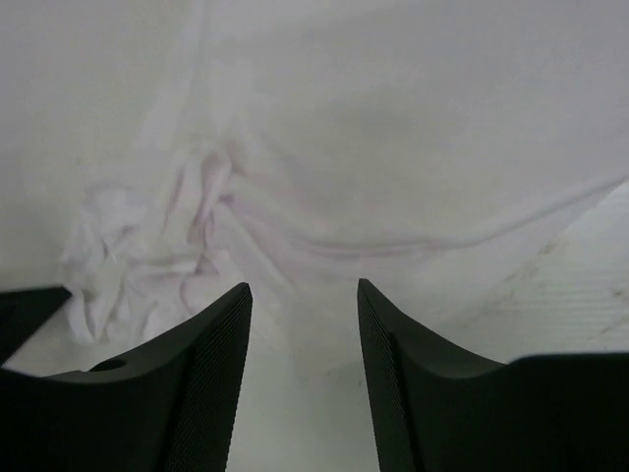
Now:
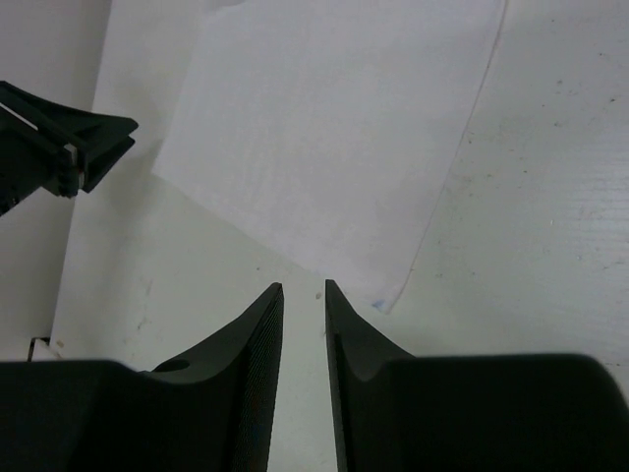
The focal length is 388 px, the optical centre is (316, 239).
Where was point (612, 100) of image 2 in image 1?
[423, 106]
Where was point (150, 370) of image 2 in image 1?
on the gripper
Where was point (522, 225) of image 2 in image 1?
[373, 223]
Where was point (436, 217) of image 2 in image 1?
[300, 227]
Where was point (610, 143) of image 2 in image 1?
[428, 142]
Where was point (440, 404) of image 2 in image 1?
on the gripper
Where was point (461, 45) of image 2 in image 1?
[295, 62]
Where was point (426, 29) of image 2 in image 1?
[261, 48]
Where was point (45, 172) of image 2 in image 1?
out of view
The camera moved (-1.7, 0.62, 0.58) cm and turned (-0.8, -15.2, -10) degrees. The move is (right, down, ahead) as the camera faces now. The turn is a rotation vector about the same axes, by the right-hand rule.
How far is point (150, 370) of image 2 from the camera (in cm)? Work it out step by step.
In image 1: it moves with the camera, so can't triangulate
Depth ≈ 7.0 cm
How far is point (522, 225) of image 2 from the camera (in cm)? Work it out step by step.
In image 1: (373, 223)
Lens distortion: small
Without the rotation = (373, 223) rotated by (0.8, 15.2, 10) degrees = (487, 237)
Disparity in x = 487 − 522 = -35 px
Pixels from centre = 487 − 316 = 171 px
Depth = (focal length × move right − pixels from centre × move ahead) ÷ disparity = (388 × (-1.7) − 171 × 0.58) ÷ (-35) = (-659.6 − 99.18) ÷ (-35) = -758.78 ÷ (-35) = 21.7 cm
